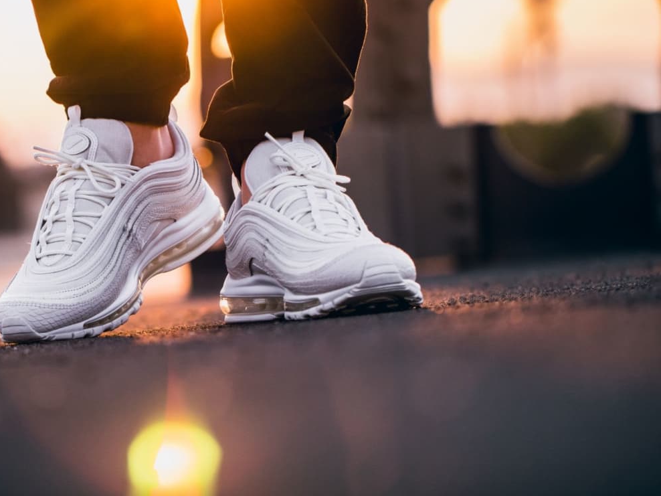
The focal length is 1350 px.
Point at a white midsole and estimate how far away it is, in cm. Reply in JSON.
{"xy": [164, 243], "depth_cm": 133.7}
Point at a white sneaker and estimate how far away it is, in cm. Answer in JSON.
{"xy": [105, 232], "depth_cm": 126.1}
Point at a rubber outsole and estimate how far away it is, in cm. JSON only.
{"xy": [322, 306], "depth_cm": 119.6}
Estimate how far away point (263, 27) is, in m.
1.275
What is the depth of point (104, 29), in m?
1.276
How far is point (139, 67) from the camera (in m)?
1.286
